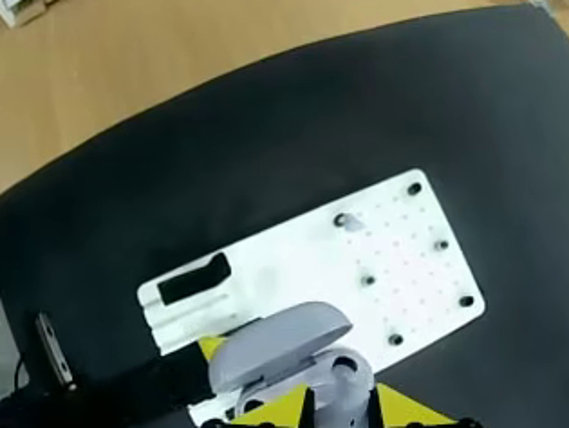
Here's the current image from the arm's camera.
Please determine how far apart point (369,230) and the open case at (335,365) are. Answer in mm. Roughly is fine. Answer: ~250 millimetres
From where this photo was taken, how far away is the open case at (335,365), in mm? Roughly is fine. Answer: ~110 millimetres
camera to point (369,230) distance pls
Answer in mm. Roughly is fine. Answer: ~350 millimetres
Quick one: depth of point (116,0), in mm? Roughly is fine. Answer: ~1366 millimetres
point (49,150) further than 590 millimetres from cam
Yes or no? Answer: Yes
What's the distance to point (295,221) from the camera position, in mm? Roughly is fine. Answer: ~351 millimetres
